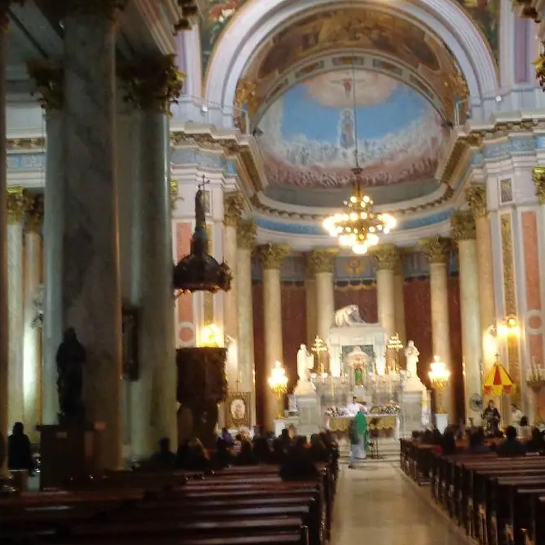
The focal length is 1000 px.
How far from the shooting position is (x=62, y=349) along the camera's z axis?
12.0 metres

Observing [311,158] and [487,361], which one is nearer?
[487,361]

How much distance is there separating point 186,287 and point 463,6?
1373 cm

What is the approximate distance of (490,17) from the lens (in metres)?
27.8

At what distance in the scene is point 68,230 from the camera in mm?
12751

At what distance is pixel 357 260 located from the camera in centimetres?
3971

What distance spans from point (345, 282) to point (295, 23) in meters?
12.8

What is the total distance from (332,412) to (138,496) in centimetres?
2523

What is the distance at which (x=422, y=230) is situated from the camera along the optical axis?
36492mm

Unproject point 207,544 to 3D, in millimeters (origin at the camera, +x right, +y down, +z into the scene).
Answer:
(-306, 1281, 4748)

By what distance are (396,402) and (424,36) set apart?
12177mm

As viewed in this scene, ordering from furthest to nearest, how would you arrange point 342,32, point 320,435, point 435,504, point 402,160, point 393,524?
point 402,160
point 342,32
point 320,435
point 435,504
point 393,524

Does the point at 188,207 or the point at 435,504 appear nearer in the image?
the point at 435,504

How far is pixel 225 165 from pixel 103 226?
51.9ft

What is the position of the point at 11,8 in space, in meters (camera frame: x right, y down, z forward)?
(-3.68, -3.72, 14.31)

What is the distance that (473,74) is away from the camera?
92.3ft

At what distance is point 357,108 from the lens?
38.7 metres

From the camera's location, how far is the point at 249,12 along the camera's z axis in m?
28.8

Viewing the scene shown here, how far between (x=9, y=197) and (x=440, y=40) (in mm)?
13213

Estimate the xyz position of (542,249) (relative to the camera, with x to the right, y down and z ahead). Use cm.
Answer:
(689, -58, 2525)

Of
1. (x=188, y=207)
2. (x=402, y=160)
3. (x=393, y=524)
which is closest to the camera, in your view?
(x=393, y=524)

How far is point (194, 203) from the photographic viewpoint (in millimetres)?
25637

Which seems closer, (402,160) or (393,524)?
(393,524)
